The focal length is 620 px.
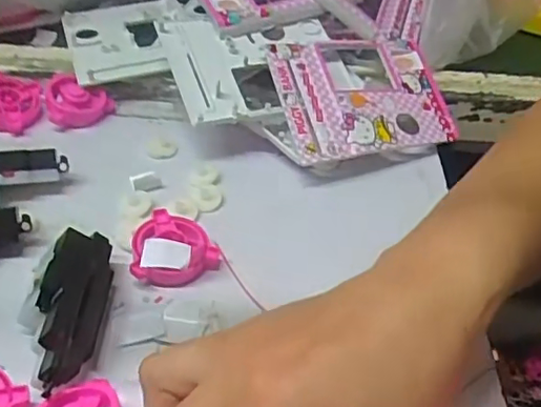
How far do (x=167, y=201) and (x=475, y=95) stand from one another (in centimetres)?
28.8

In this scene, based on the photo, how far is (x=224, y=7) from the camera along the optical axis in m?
0.523

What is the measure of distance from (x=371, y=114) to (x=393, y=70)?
58mm

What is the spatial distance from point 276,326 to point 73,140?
304 millimetres

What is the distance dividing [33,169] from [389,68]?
29.1cm

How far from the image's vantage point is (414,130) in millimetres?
487

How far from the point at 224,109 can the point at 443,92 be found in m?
0.203

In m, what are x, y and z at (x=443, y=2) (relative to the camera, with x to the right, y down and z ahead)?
(0.154, -0.178, 0.553)

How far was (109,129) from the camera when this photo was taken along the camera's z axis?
500 millimetres

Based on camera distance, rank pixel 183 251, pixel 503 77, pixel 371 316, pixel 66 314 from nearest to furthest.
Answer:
1. pixel 371 316
2. pixel 66 314
3. pixel 183 251
4. pixel 503 77

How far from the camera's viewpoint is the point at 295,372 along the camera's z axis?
0.206 m

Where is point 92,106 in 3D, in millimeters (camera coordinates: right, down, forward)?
(-146, -79, 506)

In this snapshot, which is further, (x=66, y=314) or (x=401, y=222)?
(x=401, y=222)

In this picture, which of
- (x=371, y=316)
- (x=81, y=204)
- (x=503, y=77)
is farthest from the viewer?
(x=503, y=77)

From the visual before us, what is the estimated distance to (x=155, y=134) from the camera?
50.2 cm

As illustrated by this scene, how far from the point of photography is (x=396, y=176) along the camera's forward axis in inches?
18.54

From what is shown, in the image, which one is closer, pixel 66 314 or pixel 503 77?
pixel 66 314

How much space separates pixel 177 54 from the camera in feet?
1.629

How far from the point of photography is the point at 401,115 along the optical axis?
1.608 ft

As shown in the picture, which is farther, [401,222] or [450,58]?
[450,58]

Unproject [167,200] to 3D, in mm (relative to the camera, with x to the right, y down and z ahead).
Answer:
(-74, -2, 440)

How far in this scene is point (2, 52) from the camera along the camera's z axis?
55.6cm

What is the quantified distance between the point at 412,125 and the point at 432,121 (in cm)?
2.0
